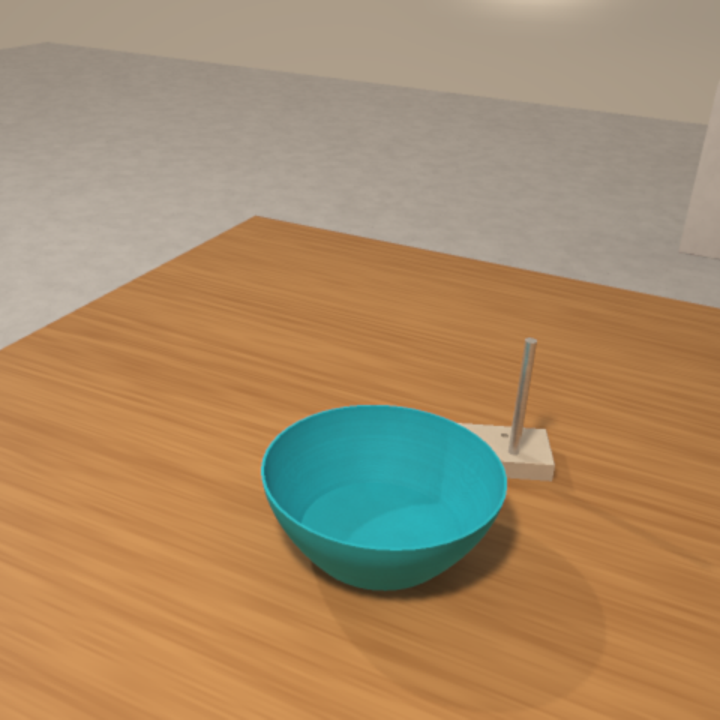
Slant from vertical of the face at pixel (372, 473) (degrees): 35
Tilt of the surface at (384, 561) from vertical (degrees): 17
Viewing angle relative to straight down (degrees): 62
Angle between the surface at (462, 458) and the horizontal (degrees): 67
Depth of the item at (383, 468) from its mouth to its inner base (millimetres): 34
